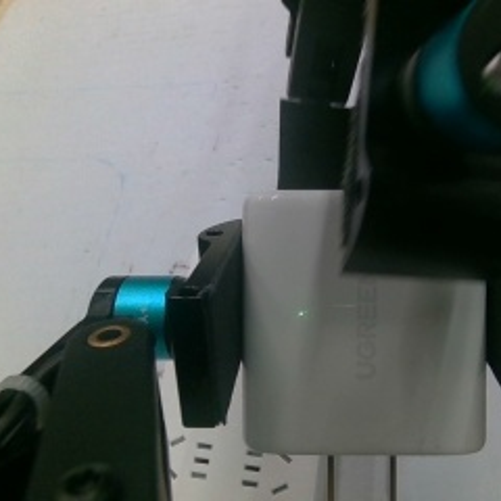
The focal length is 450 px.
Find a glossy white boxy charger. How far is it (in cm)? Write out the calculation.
Position in the image: (364, 368)
Edges: (245, 323), (483, 323)
Apparent span = 483 − 245 = 238 px
Actual span ≈ 4.8 cm
Depth = focal length × actual span / apparent span = 450 × 4.8 / 238 = 9.1 cm
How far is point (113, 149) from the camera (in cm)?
34.5
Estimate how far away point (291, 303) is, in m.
0.091
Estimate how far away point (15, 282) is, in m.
0.308
